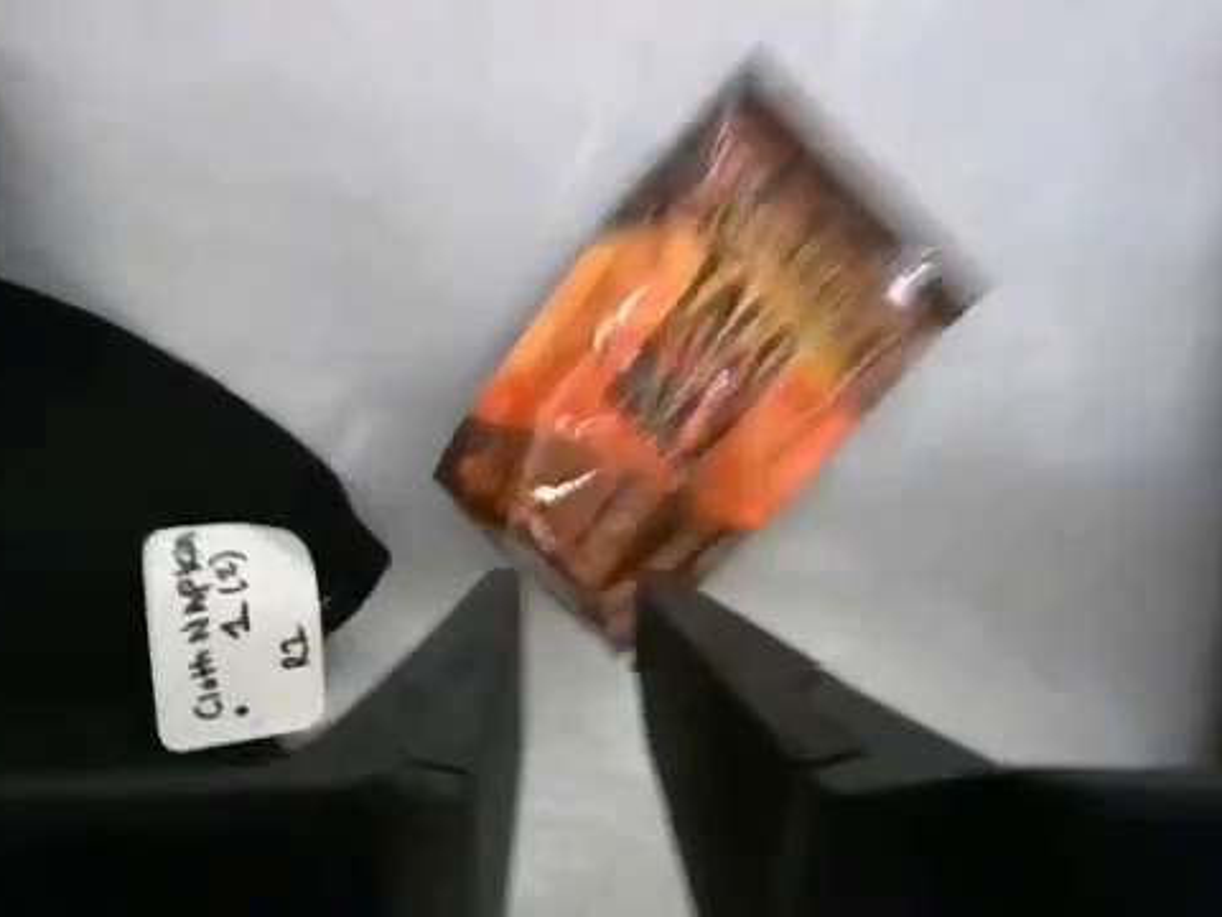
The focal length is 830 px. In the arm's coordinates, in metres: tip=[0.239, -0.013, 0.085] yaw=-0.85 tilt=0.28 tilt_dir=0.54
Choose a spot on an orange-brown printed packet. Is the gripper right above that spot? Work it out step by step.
Orange-brown printed packet: pixel (752, 301)
Going straight down, the gripper lands at: (542, 518)
Offset right in the image ≈ 0.054 m
Offset up in the image ≈ 0.049 m
Image right, in the arm's axes = (cos(yaw), sin(yaw)) = (cos(-0.85), sin(-0.85)) = (0.660, -0.751)
Image up, in the arm's axes = (-sin(yaw), cos(yaw)) = (0.751, 0.660)
Move = offset right × image right + offset up × image up = 0.054 × (0.660, -0.751) + 0.049 × (0.751, 0.660) = (0.072, -0.008) m
New position = tip + move = (0.239, -0.013) + (0.072, -0.008) = (0.311, -0.021) m
Distance to move = √(0.072² + (-0.008)²) = 0.072 m
Lined up (within 0.02 m)? 0.072 ≥ 0.02, so no
